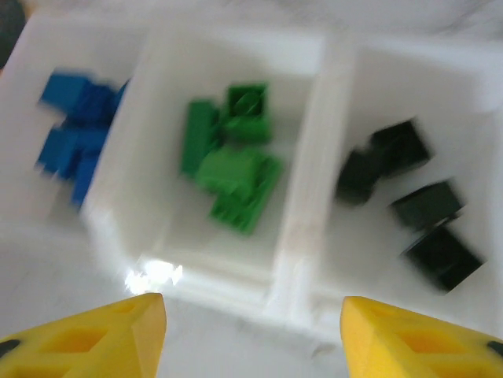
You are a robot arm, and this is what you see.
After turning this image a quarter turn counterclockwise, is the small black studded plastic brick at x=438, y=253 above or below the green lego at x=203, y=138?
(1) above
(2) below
(1) above
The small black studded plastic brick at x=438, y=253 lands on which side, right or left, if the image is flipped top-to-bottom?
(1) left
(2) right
(2) right
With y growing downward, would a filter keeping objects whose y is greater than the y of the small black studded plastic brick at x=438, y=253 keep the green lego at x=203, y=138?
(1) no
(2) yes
(1) no
